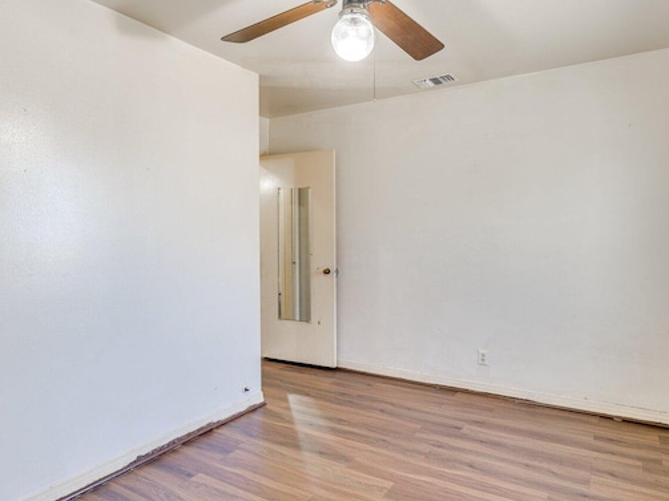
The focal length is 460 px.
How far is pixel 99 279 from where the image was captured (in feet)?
8.00

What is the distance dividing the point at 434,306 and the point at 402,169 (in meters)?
1.22

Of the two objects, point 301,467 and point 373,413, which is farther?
point 373,413

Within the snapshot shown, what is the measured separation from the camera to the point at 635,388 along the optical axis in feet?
10.2

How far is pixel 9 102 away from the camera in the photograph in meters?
2.07

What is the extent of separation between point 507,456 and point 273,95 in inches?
127

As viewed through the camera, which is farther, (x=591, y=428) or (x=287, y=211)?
(x=287, y=211)

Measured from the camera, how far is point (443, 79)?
352 cm

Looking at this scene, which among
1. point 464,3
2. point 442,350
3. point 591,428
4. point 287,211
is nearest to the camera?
point 464,3

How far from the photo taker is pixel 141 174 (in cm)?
265

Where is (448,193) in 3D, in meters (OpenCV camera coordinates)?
(0.95, -0.48, 3.78)

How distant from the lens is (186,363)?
294 centimetres

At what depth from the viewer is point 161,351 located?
109 inches

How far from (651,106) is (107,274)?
353 centimetres

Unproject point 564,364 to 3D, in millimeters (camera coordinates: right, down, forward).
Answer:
(1667, 827, 3336)

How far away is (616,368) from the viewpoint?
3165 mm

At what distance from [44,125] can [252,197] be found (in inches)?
57.7

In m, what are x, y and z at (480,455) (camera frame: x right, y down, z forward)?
(0.85, 1.19, 2.68)

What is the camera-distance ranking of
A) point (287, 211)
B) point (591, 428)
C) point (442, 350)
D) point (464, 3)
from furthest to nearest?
point (287, 211) → point (442, 350) → point (591, 428) → point (464, 3)

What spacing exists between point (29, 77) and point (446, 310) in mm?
3189

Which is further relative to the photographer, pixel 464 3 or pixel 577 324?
pixel 577 324

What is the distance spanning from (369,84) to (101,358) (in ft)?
8.90

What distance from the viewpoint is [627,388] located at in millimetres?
3140
